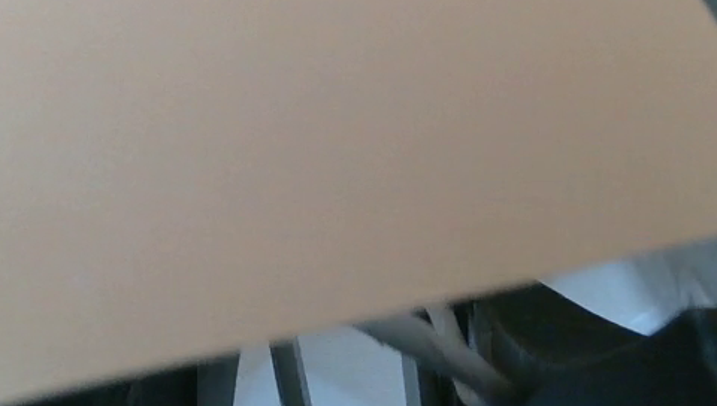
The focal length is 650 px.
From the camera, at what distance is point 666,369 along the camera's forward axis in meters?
0.036

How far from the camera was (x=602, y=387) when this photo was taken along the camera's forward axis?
44mm

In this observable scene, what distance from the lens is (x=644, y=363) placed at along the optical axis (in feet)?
0.126

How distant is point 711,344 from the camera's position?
0.034 meters

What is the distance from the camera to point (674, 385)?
0.035 m
